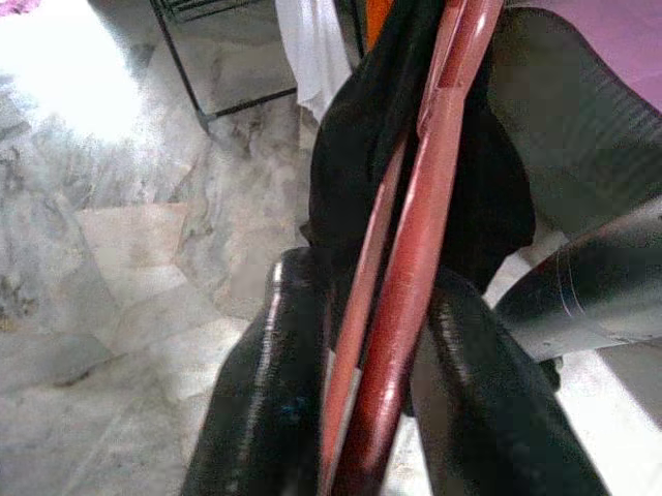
Q1. How much distance separates the camera from the point at (103,462) in centimetres? Roughly is fine. Answer in a sentence.
A1. The point at (103,462) has a depth from the camera of 79 centimeters.

Q2. Could you tell me how far apart the point at (273,250) and the point at (629,138) really are in centimetres? Roughly is fine. Reply in plain English.
A2. Straight-line distance, the point at (273,250) to the point at (629,138): 72 centimeters.

Q3. Give me the range from the camera to the point at (602,126). Give it in centimetres. Roughly is fine. Answer in a sentence.
A3. Judging by eye, the point at (602,126) is 70 centimeters from the camera.

Q4. I want to know how far the point at (77,152) is from the camera. Give it in centimetres. Roughly is fine. Answer in a sentence.
A4. The z-distance from the camera to the point at (77,152) is 129 centimeters.

Q5. The point at (602,126) to the point at (77,152), how far in centimetres? Roughly is fine. Answer in a sentence.
A5. The point at (602,126) and the point at (77,152) are 137 centimeters apart.

